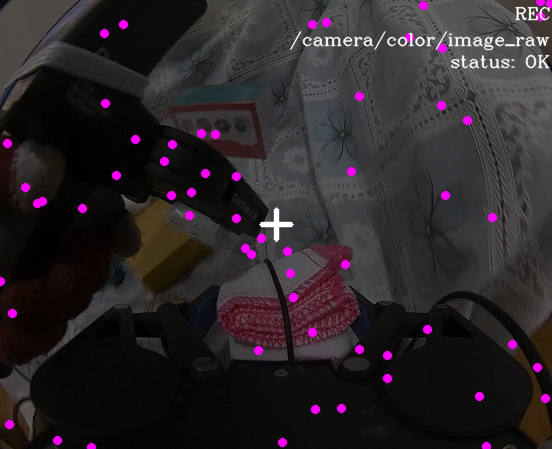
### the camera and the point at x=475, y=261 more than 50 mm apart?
Yes

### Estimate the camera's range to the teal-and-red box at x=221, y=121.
The z-distance from the camera to the teal-and-red box at x=221, y=121 is 314 mm.

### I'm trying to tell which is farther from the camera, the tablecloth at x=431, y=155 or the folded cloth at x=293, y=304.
Of the tablecloth at x=431, y=155 and the folded cloth at x=293, y=304, the one farther from the camera is the tablecloth.

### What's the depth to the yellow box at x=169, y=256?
Seen from the camera, the yellow box at x=169, y=256 lies at a depth of 229 mm.

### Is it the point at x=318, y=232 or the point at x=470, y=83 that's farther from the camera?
Comparing the point at x=470, y=83 and the point at x=318, y=232, the more distant object is the point at x=318, y=232.

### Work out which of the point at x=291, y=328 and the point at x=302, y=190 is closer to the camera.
Of the point at x=291, y=328 and the point at x=302, y=190, the lower depth value goes to the point at x=291, y=328.

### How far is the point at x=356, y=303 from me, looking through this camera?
Looking through the camera, the point at x=356, y=303 is about 102 mm away.

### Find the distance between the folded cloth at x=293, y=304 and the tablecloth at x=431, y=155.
A straight line from the folded cloth at x=293, y=304 to the tablecloth at x=431, y=155 would be 119 mm long.

